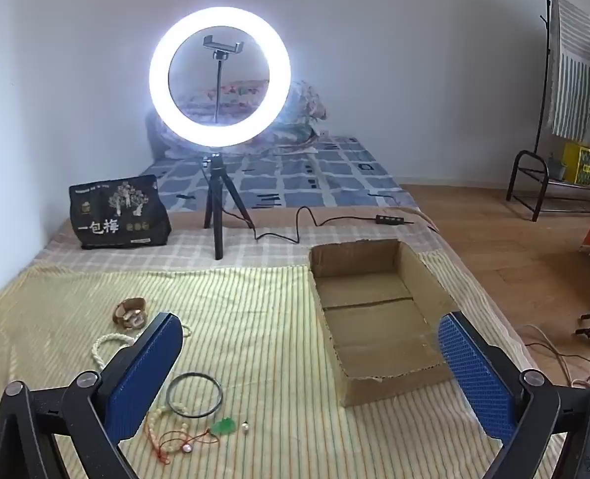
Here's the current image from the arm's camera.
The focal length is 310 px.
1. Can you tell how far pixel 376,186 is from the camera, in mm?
About 973 millimetres
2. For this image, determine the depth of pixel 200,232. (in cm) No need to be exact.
About 67 centimetres
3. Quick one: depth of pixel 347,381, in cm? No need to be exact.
About 28 centimetres
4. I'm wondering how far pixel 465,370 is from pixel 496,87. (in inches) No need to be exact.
About 86 inches
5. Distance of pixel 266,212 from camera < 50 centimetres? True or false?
False
